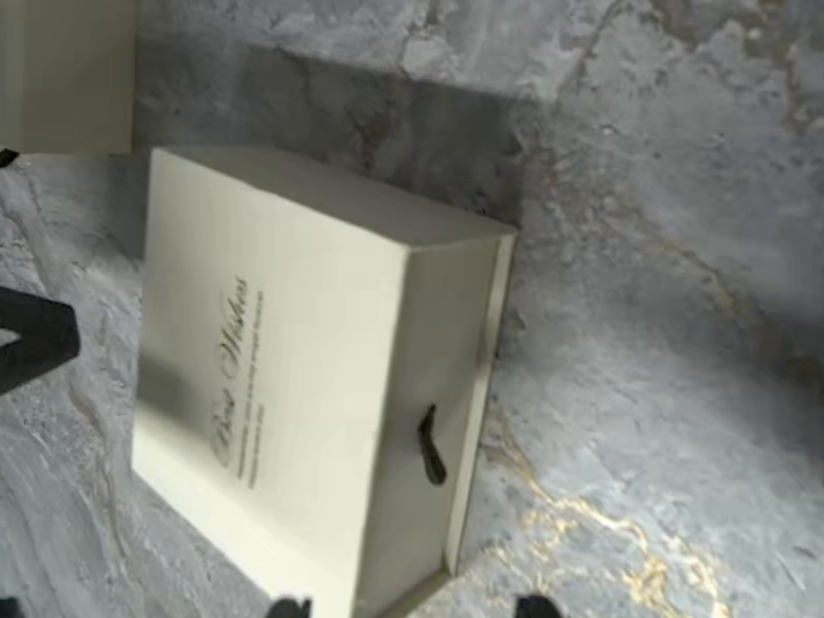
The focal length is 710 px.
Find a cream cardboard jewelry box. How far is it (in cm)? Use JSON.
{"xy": [323, 290], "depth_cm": 13.2}
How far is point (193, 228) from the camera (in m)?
0.156
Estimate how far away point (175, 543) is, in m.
0.240
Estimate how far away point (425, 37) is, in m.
0.156
